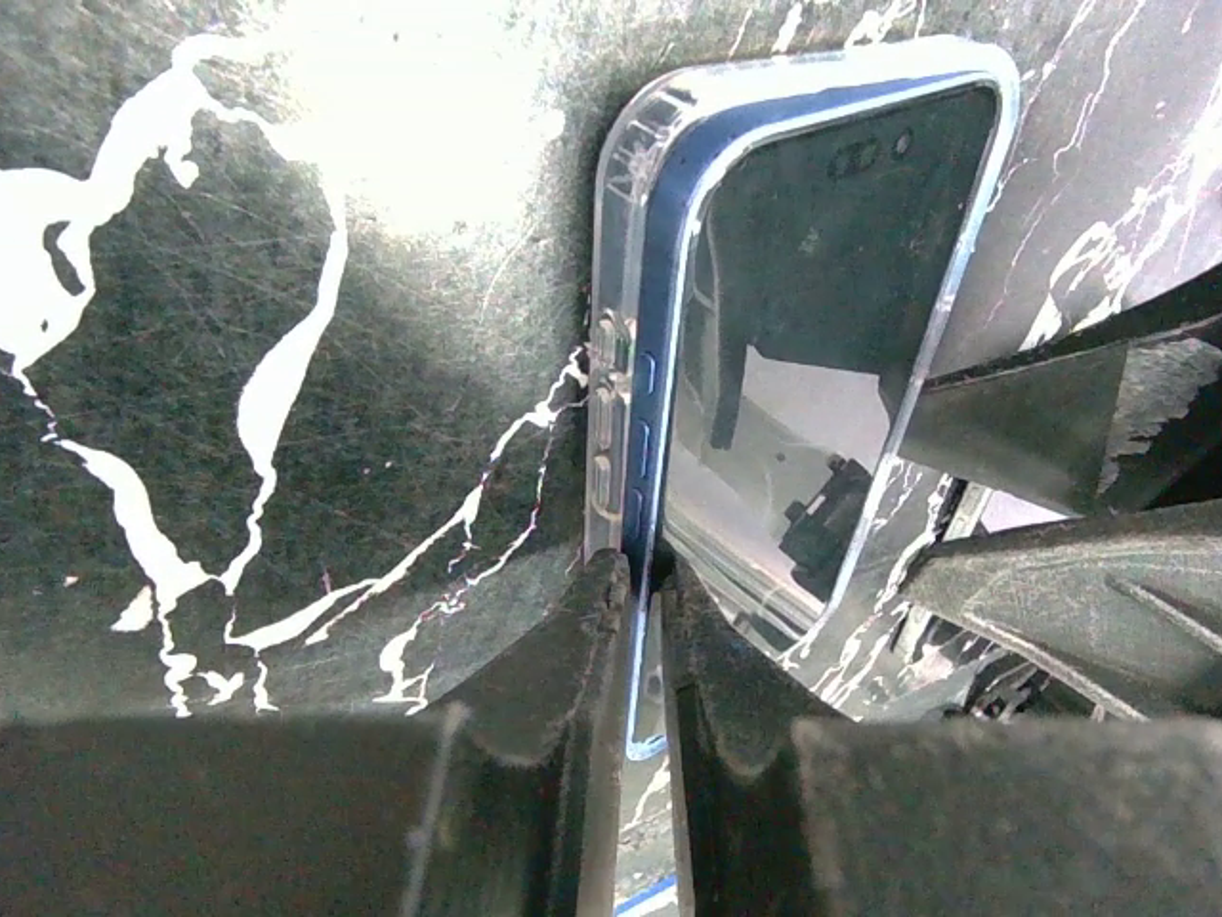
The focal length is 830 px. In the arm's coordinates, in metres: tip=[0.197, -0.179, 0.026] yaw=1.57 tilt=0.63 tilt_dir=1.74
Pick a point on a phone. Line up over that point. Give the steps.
Phone: at (814, 325)
Going straight down, the gripper lands at: (603, 521)
Gap right in the picture ≈ 0.033 m
Gap up in the picture ≈ 0.040 m
Picture right, in the arm's axes = (cos(yaw), sin(yaw)) = (cos(1.57), sin(1.57)) = (0.001, 1.000)
Picture up, in the arm's axes = (-sin(yaw), cos(yaw)) = (-1.000, 0.001)
Move = gap right × picture right + gap up × picture up = 0.033 × (0.001, 1.000) + 0.040 × (-1.000, 0.001) = (-0.040, 0.033) m
New position = tip + move = (0.197, -0.179) + (-0.040, 0.033) = (0.157, -0.146) m
Distance to move = √((-0.040)² + 0.033²) = 0.052 m
Already lined up (within 0.02 m)? 0.052 ≥ 0.02, so no
